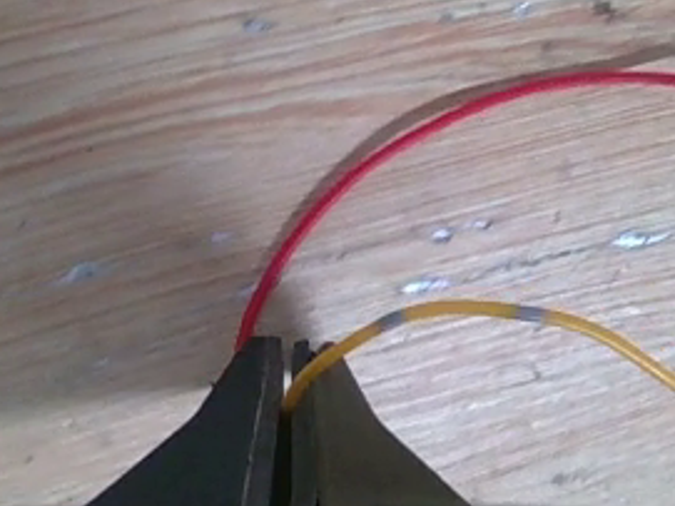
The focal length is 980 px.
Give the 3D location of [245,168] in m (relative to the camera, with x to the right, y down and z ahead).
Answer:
(-0.014, -0.012, 0.143)

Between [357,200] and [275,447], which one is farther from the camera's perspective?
[357,200]

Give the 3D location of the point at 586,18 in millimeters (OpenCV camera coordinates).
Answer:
(37, -35, 149)

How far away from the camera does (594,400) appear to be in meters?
0.174

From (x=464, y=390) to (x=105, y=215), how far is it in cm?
6.8

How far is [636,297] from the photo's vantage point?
16.9cm

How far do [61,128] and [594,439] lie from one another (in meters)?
0.108

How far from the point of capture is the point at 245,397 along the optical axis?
0.113 metres

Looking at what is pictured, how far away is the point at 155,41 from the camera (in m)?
0.133

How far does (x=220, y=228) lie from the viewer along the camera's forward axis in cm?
14.5

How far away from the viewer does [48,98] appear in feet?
0.431

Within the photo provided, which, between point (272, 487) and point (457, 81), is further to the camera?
point (457, 81)

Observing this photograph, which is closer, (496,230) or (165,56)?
(165,56)

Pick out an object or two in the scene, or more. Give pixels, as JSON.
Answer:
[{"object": "yellow grey-banded wire", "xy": [606, 337]}, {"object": "red wire", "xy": [554, 85]}]

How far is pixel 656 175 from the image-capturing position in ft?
0.531

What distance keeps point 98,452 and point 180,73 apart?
0.061 metres

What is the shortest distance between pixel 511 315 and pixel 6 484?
8.6 centimetres

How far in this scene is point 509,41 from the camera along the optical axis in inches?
5.78
